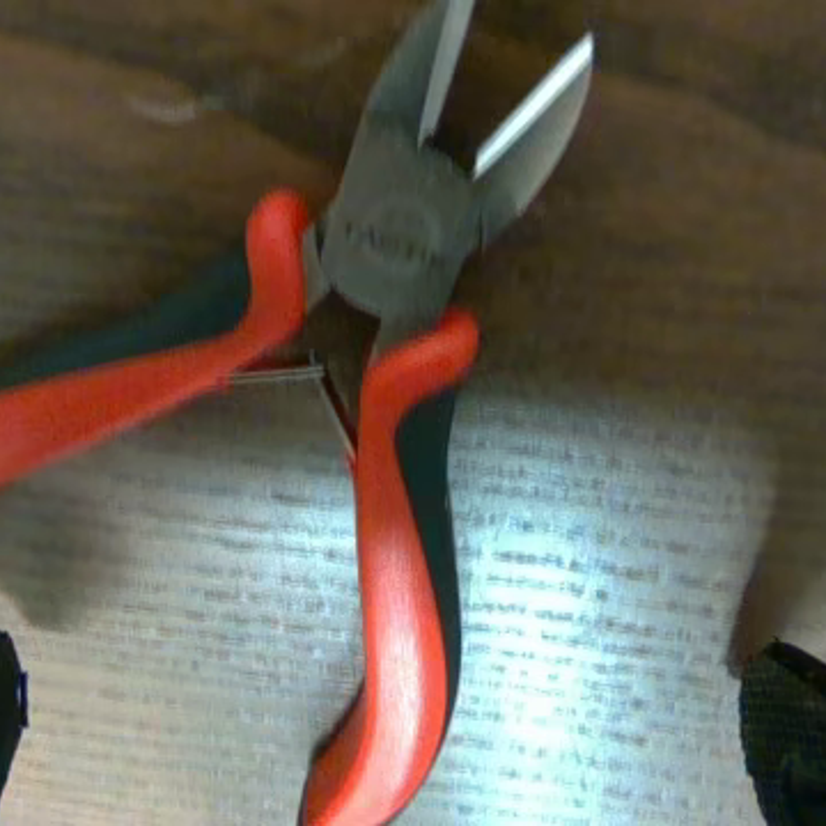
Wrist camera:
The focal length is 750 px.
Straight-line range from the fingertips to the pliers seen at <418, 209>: 2 in.
